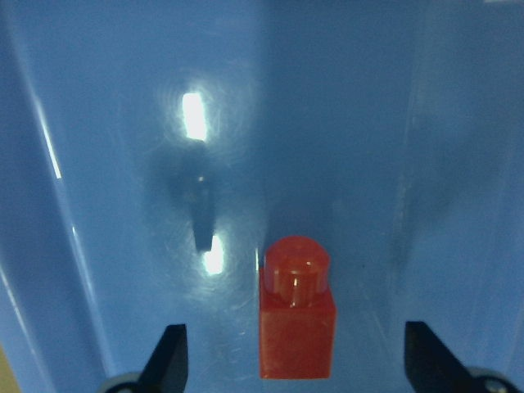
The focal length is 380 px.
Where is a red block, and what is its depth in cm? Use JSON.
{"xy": [297, 304], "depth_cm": 15.3}
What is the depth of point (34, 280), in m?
0.155
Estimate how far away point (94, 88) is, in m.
0.142
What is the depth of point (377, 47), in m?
0.139
